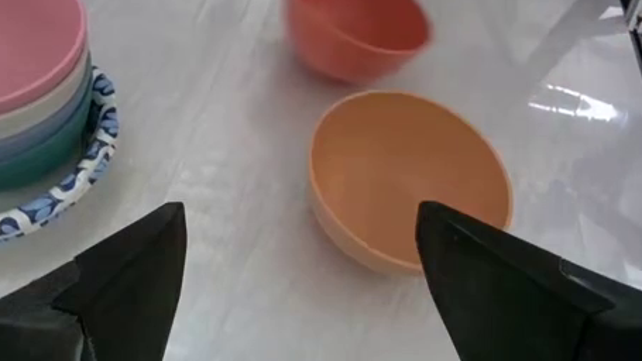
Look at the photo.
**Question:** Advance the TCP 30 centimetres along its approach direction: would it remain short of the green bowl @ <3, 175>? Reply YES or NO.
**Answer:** NO

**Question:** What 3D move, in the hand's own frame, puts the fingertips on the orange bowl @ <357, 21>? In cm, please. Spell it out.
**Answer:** nine centimetres right, then two centimetres up, then thirty-nine centimetres forward

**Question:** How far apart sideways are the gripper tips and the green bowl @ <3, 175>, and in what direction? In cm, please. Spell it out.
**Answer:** eighteen centimetres left

